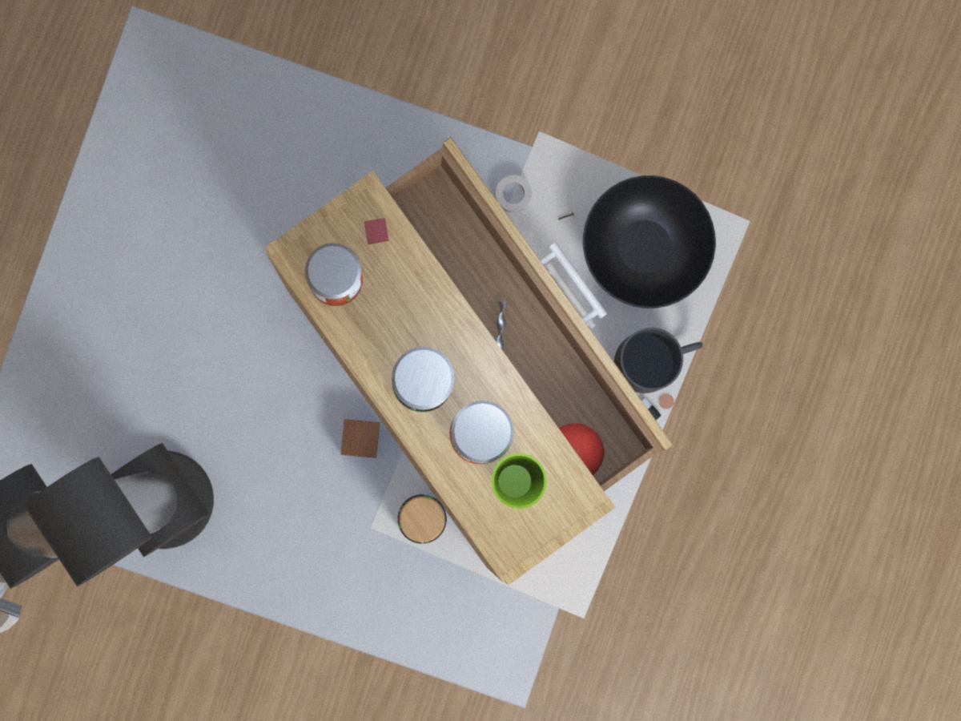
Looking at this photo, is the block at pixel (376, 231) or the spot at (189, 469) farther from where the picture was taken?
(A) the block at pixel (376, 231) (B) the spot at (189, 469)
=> B
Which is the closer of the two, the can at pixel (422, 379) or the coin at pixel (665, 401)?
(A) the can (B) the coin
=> A
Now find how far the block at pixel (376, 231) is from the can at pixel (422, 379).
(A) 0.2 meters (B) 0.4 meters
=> A
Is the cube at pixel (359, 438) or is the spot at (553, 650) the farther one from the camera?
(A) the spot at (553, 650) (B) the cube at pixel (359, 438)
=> A
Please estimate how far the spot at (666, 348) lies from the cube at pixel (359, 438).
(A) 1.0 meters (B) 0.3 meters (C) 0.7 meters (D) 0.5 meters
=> D
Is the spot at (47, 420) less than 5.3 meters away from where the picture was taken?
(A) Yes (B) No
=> A
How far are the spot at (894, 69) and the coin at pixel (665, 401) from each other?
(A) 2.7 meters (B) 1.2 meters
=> B
